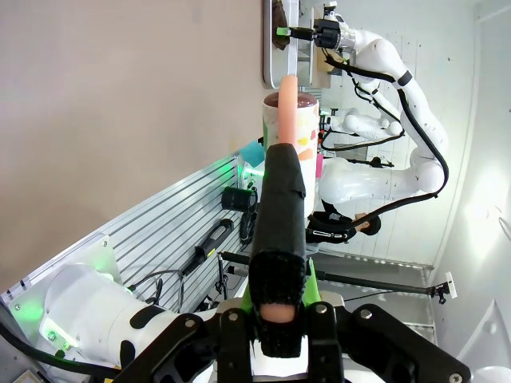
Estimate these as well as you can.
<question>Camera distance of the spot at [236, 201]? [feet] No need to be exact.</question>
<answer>3</answer>
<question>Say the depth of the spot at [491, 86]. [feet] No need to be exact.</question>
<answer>8</answer>
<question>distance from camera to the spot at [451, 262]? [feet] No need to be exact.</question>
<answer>11</answer>
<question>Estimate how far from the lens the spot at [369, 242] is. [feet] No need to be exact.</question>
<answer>14</answer>
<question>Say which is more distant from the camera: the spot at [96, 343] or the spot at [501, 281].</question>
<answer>spot at [501, 281]</answer>
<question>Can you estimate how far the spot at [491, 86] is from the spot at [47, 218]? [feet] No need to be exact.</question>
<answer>13</answer>
